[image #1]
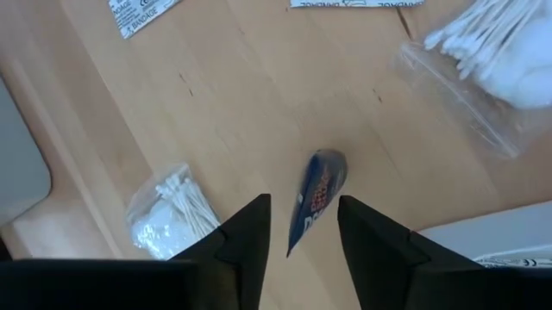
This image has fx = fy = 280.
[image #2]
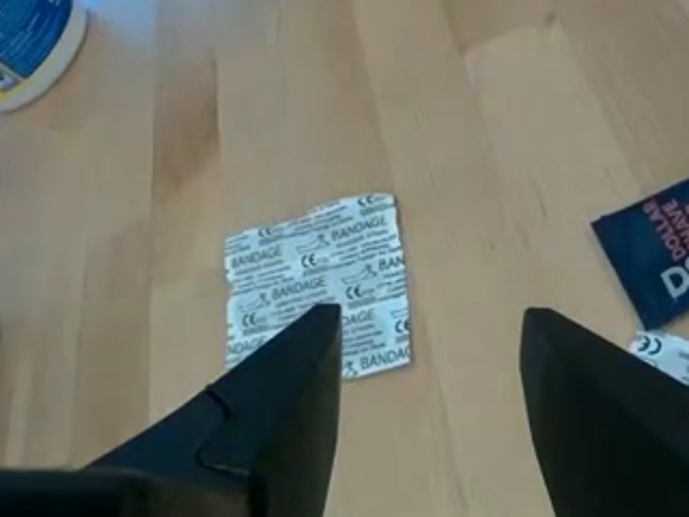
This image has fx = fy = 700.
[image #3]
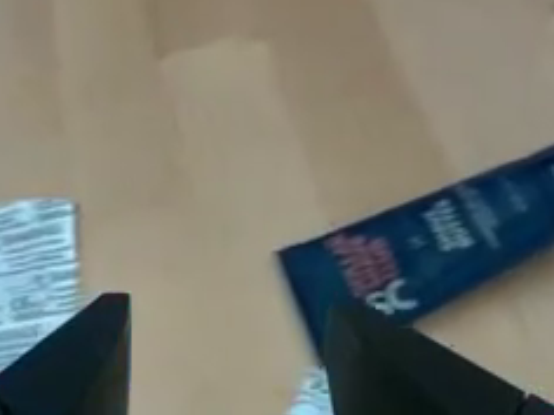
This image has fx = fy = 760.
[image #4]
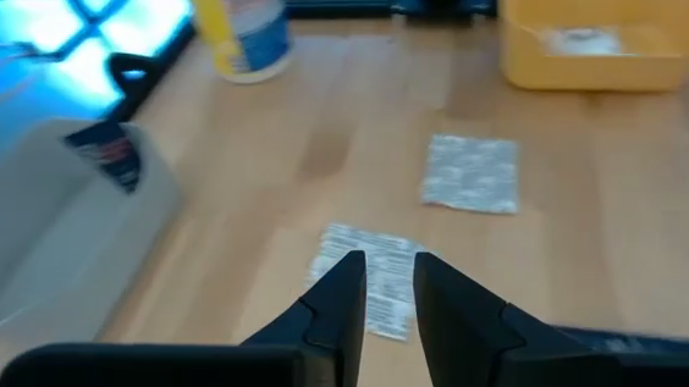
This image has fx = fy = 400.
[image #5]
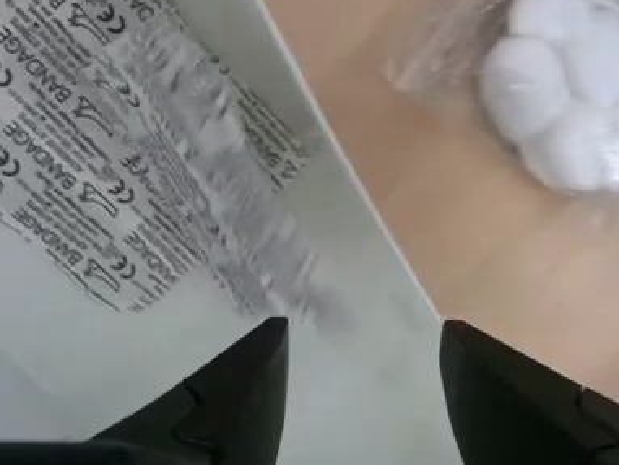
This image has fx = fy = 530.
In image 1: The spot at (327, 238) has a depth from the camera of 21.8 cm.
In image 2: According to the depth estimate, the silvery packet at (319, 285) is 31.2 cm from the camera.
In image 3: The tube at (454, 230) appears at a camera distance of 25.0 cm.
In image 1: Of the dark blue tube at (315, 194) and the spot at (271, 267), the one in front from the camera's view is the dark blue tube at (315, 194).
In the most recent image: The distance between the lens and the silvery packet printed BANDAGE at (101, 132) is 15.6 cm.
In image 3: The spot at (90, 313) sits 9.5 cm from the camera.
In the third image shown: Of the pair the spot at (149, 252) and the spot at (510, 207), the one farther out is the spot at (149, 252).
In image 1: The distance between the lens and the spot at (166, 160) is 25.1 cm.
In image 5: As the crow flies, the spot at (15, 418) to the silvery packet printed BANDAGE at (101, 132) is 10.7 cm.
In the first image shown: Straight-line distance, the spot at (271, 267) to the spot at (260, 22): 19.7 cm.
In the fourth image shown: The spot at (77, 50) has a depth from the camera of 62.3 cm.
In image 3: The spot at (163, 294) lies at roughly 27.8 cm from the camera.
